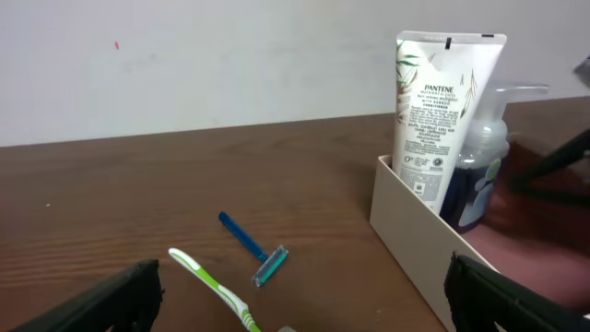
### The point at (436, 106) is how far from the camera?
Roughly 9.6 in.

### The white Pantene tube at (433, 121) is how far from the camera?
Roughly 9.7 in.

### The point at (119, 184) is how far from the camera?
Roughly 17.3 in.

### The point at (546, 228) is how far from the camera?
Roughly 13.3 in.

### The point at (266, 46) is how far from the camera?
Roughly 21.1 in.

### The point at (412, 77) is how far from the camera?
Roughly 9.6 in.

